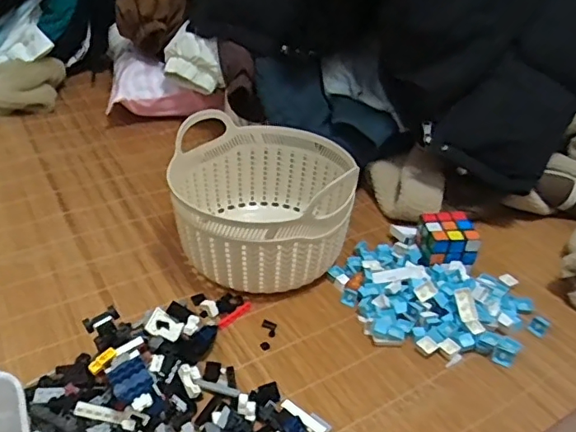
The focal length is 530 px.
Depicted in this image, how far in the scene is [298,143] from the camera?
733 millimetres

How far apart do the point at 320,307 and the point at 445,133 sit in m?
0.313

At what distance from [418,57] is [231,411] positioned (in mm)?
511

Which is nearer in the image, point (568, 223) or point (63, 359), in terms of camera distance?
point (63, 359)

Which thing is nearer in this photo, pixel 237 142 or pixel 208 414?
pixel 208 414

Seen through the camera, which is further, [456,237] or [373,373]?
[456,237]

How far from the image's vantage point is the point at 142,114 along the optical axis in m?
0.971

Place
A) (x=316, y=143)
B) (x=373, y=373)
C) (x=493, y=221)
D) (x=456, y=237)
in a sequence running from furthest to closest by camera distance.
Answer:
1. (x=493, y=221)
2. (x=316, y=143)
3. (x=456, y=237)
4. (x=373, y=373)

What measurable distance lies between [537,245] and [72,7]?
3.117 ft

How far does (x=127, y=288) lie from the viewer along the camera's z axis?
2.105 ft

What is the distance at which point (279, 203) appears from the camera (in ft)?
2.567

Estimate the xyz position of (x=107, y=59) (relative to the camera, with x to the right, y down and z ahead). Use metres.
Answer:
(-0.387, -0.335, 1.148)

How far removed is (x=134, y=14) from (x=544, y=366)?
33.00 inches

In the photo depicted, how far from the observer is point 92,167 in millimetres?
856

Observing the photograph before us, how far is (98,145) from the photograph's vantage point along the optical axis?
91.7 centimetres

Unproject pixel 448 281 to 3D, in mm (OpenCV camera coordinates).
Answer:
(194, 79, 645)

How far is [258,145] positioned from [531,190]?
39.4 cm

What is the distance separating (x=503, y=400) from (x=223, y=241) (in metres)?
0.328

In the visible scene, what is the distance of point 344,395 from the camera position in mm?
528

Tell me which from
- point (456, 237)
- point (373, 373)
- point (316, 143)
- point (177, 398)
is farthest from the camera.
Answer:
point (316, 143)

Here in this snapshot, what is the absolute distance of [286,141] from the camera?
2.442 ft

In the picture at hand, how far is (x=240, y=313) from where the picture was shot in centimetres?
61.5

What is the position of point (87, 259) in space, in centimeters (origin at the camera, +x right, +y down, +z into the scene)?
(-25.3, 5.5, 67.7)
